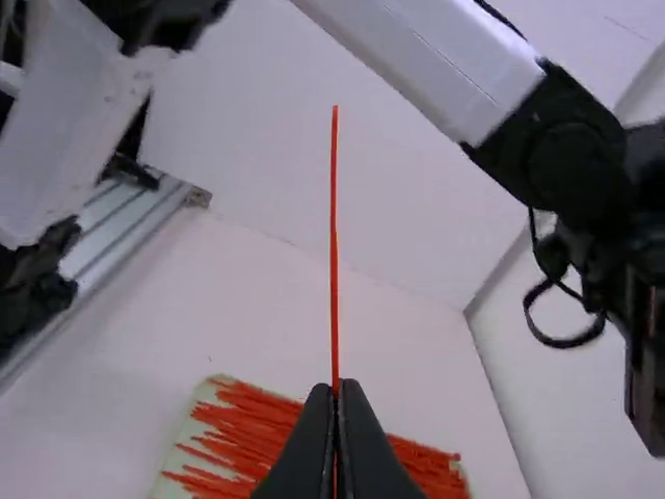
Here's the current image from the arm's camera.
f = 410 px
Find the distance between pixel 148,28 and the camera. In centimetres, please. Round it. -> 23 cm
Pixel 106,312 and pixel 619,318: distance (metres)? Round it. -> 0.54 m
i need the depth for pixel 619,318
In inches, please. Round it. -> 7 in
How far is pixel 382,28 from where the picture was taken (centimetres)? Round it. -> 20 cm
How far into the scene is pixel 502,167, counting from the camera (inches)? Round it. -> 8 in
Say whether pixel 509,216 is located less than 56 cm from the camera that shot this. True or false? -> false
